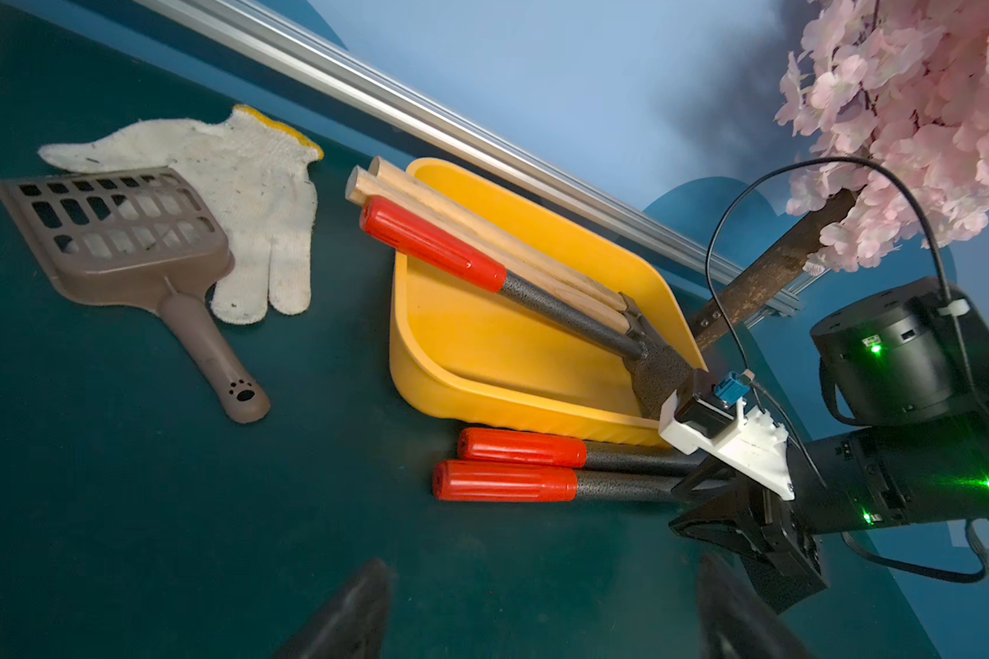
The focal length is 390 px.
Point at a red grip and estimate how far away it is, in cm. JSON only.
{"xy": [399, 229], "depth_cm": 25.5}
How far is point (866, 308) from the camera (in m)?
0.230
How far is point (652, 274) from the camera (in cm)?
50.1
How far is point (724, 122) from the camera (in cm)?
51.1
